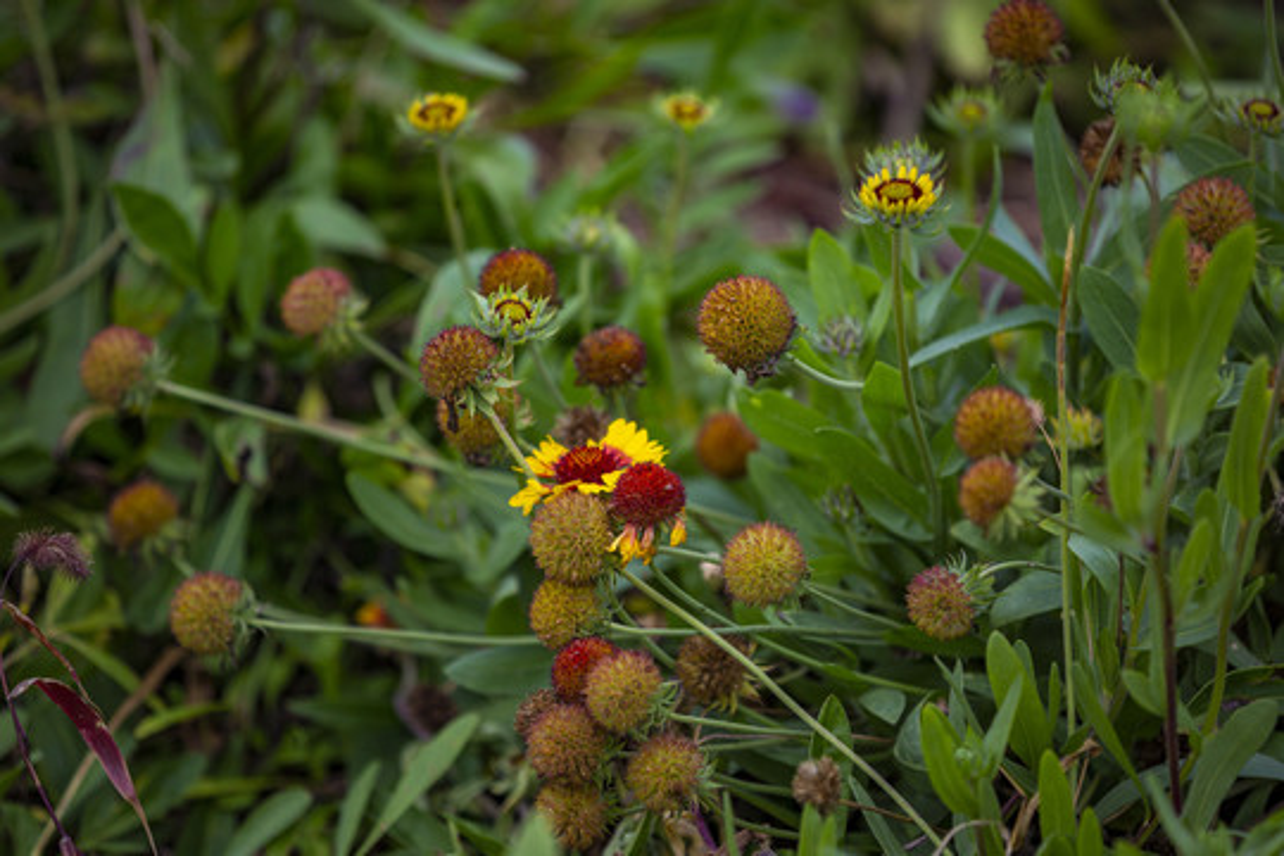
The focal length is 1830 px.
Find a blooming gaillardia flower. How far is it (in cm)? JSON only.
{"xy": [586, 464], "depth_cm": 43.2}
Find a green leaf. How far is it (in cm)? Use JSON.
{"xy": [1228, 759], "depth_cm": 40.6}
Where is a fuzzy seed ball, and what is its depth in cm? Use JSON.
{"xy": [747, 324], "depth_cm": 43.1}
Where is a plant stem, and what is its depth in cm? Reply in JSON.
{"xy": [911, 395], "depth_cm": 44.3}
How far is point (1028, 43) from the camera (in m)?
0.470
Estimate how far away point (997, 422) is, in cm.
41.5
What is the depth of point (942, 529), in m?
0.477
